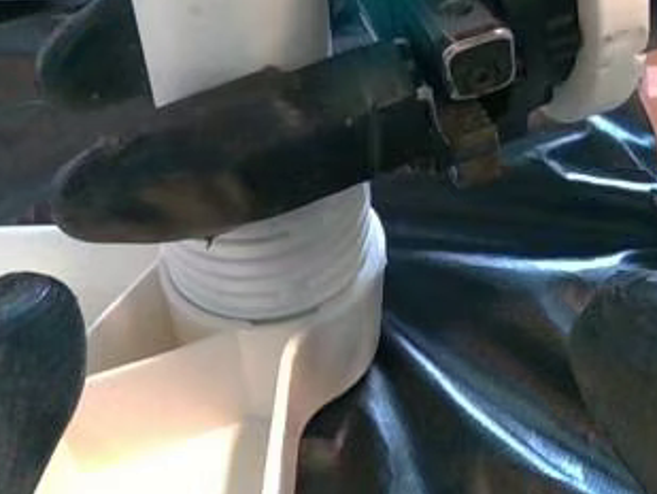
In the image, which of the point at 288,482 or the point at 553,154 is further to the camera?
the point at 553,154

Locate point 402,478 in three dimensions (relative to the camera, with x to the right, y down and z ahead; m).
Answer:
(0.017, 0.053, 0.202)

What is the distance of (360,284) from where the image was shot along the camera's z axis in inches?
8.51

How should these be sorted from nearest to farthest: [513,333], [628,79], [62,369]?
1. [62,369]
2. [628,79]
3. [513,333]

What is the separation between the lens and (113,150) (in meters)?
0.181

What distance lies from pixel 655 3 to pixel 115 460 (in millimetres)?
156

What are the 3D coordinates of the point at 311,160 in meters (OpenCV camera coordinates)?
(-0.003, -0.017, 0.172)

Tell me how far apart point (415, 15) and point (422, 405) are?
9.7 cm

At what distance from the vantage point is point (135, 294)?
21.4 cm

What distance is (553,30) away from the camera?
0.564 feet

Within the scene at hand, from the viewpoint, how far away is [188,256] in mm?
209

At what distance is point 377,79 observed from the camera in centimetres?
16.9

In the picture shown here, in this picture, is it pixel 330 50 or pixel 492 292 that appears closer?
pixel 330 50

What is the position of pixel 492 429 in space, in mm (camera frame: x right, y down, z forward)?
(39, 43, 207)

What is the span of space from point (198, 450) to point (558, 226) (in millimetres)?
126

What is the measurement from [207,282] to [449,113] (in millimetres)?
74

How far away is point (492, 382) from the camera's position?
0.219 m

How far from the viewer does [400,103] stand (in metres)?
0.168

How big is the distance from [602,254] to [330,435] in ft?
0.323

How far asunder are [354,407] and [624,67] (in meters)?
0.101

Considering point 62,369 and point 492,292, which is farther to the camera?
point 492,292

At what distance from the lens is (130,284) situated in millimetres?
229

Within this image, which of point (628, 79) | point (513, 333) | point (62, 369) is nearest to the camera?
point (62, 369)
